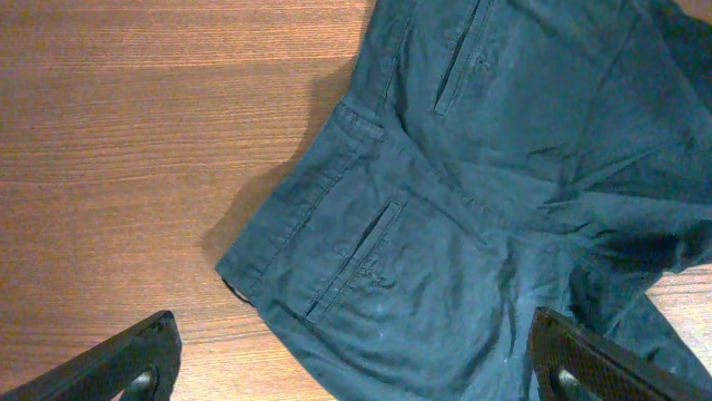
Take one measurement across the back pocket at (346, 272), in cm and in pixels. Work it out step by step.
Actual size ≈ 15.1 cm
Edges: (314, 322), (399, 192)
Size in pixels = √((399 - 314)² + (322 - 192)²) = 155 px
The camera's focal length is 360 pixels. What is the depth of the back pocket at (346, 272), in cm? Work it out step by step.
Depth = focal length · actual size / size in pixels = 360 · 15.1 / 155 = 35.1 cm
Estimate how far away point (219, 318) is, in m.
0.349
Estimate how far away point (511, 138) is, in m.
0.373
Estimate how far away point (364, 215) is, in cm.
35.6
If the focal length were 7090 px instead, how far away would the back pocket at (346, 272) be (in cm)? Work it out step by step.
Depth = focal length · actual size / size in pixels = 7090 · 15.1 / 155 = 690.7 cm
